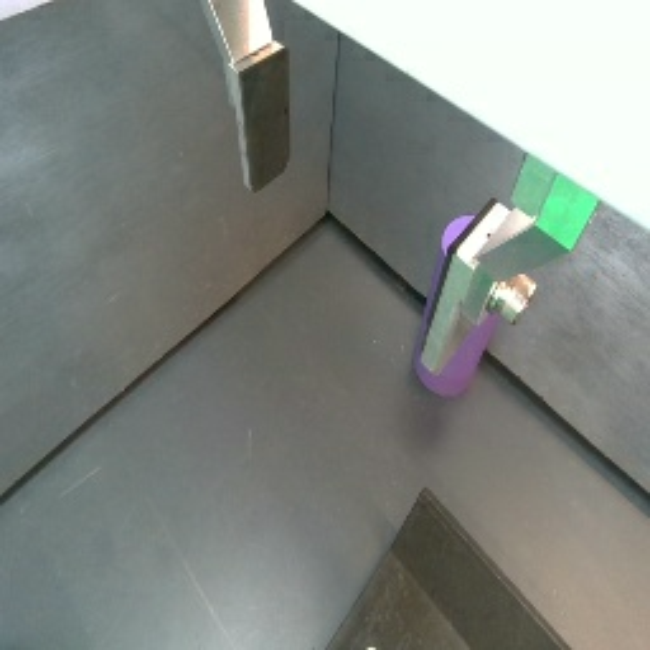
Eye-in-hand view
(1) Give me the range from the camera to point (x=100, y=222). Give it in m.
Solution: 0.30 m
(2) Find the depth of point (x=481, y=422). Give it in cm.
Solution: 31 cm
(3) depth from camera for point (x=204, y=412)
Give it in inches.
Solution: 12 in
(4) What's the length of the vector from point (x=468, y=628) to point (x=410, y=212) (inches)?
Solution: 10 in
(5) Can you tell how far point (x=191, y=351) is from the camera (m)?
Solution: 0.34 m
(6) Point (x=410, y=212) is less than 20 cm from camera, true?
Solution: no
